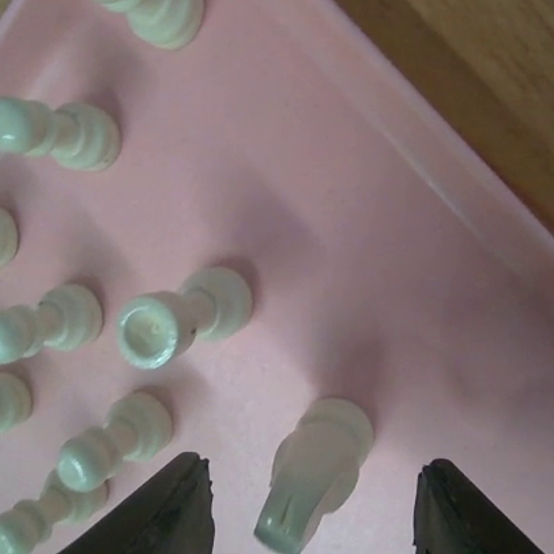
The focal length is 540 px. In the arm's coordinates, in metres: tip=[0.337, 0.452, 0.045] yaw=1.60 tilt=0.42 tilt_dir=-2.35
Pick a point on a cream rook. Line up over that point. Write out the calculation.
Cream rook: at (169, 323)
Where the gripper would land: (318, 486)
Gap right in the image ~ -0.025 m
Gap up in the image ~ 0.029 m
Image right, in the arm's axes = (cos(yaw), sin(yaw)) = (cos(1.60), sin(1.60)) = (-0.029, 1.000)
Image up, in the arm's axes = (-sin(yaw), cos(yaw)) = (-1.000, -0.029)
Move = gap right * image right + gap up * image up = -0.025 * (-0.029, 1.000) + 0.029 * (-1.000, -0.029) = (-0.028, -0.026) m
New position = tip + move = (0.337, 0.452) + (-0.028, -0.026) = (0.309, 0.426) m
Distance to move = sqrt((-0.028)**2 + (-0.026)**2) = 0.038 m
Lined up already (within 0.02 m)? 0.038 >= 0.02, so no
